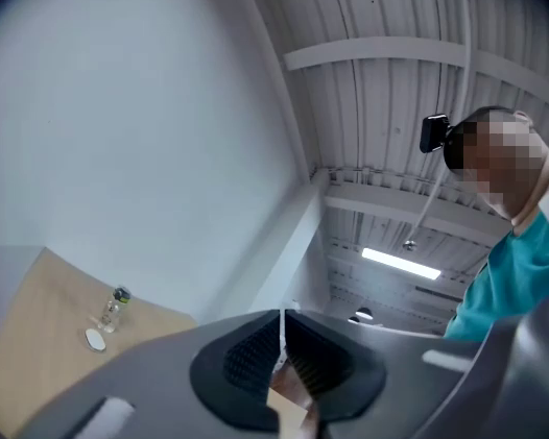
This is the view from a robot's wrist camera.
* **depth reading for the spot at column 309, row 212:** 1.6m
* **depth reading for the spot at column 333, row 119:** 1.4m
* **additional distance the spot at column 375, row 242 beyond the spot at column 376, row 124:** 1.1m
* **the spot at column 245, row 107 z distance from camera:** 0.9m
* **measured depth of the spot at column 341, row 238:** 2.7m
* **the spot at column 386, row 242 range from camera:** 2.2m
